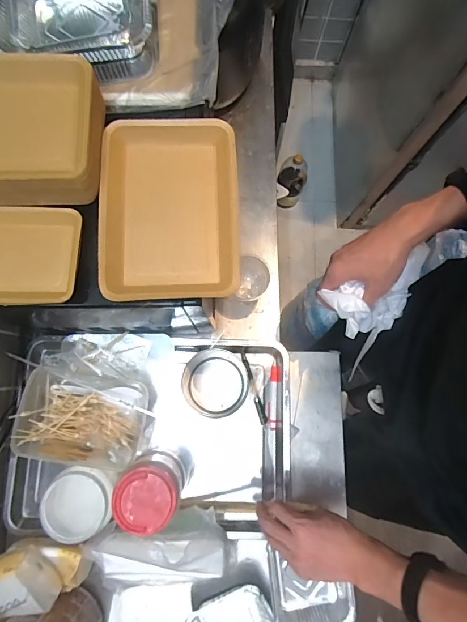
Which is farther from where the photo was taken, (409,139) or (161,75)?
(409,139)

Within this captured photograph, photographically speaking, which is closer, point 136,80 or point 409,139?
point 136,80

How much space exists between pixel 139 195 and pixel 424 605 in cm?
58.7

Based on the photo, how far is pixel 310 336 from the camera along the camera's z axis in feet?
3.986

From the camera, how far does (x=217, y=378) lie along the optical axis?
0.707 meters

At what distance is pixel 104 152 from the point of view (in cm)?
50.4

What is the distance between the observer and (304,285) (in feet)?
5.276

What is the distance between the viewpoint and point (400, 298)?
51.4cm

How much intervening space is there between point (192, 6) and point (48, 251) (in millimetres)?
404

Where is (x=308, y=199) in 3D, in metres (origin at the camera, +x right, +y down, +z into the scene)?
(0.327, -0.485, 1.662)

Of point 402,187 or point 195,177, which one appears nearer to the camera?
point 195,177

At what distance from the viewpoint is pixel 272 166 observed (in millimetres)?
845

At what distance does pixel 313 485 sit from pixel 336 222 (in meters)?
1.211

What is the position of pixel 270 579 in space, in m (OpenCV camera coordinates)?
(0.063, 0.461, 0.655)

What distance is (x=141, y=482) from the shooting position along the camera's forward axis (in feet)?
1.753

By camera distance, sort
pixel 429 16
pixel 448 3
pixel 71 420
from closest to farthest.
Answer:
pixel 71 420, pixel 448 3, pixel 429 16

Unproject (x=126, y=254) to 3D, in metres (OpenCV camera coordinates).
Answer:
(-0.139, -0.074, 0.494)

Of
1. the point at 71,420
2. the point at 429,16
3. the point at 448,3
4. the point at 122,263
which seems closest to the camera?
the point at 122,263

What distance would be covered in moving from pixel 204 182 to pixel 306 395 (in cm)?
43.5

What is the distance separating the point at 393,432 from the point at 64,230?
50.8 centimetres

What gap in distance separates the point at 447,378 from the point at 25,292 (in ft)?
1.640

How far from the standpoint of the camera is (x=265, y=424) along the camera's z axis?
2.303ft

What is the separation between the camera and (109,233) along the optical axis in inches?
19.41
